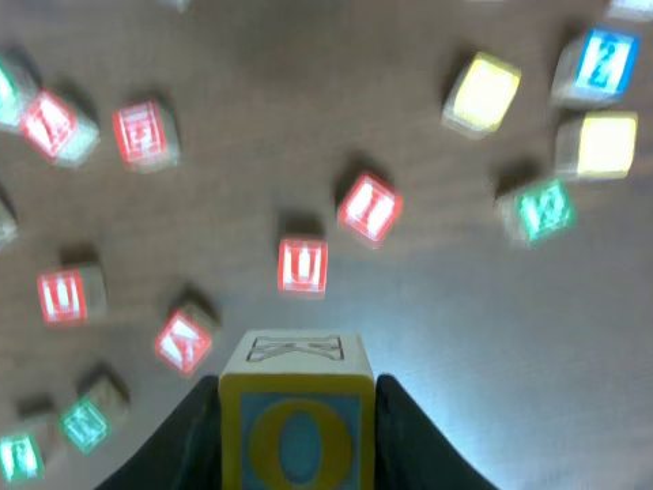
Operator: Imagine a barrier running down the right edge of the frame. Which would be nearer to it sideways, the red-lettered cube near <70, 286> or the yellow-faced cube near <483, 93>?
Robot: The yellow-faced cube
Operator: If the red-lettered cube near <70, 286> is to end up where the red-bordered cube near <302, 276> is now, must it go left or right in the camera view?
Robot: Right
Operator: If the yellow-faced cube near <483, 93> gets towed away from the middle of the image, which side goes first, right or left?
Robot: Right
Operator: Pulling the green-faced cube near <535, 208> to centre it in the picture: is the trailing edge its left or right side?
Robot: Right
